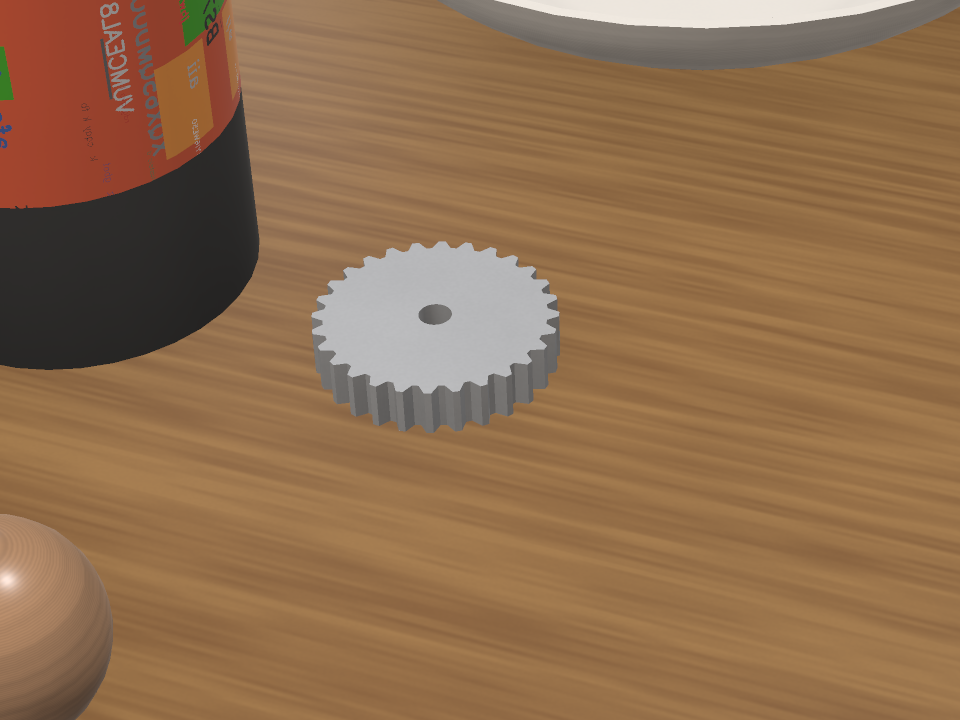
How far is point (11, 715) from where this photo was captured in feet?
1.274

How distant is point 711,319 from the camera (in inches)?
19.45

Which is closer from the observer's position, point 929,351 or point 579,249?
point 929,351

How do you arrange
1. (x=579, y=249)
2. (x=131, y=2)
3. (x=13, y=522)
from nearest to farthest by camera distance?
1. (x=13, y=522)
2. (x=131, y=2)
3. (x=579, y=249)

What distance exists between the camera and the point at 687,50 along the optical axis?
1.709 feet

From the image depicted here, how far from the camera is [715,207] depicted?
1.721 feet

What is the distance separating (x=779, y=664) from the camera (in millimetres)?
418

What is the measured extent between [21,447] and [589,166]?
0.476 ft

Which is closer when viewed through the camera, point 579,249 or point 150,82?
point 150,82

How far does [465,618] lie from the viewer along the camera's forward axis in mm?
430

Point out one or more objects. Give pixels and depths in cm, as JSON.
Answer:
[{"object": "gear", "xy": [436, 336], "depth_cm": 47.7}]

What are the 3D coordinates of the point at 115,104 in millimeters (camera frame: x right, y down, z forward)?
(-69, -48, 456)

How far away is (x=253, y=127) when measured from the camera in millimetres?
556

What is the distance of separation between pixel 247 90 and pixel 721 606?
0.201m

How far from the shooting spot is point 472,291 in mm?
488

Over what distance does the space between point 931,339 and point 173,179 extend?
154 millimetres

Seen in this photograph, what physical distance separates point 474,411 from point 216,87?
3.21 inches

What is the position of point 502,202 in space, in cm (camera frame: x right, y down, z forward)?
(0.5, -3.4, 52.9)
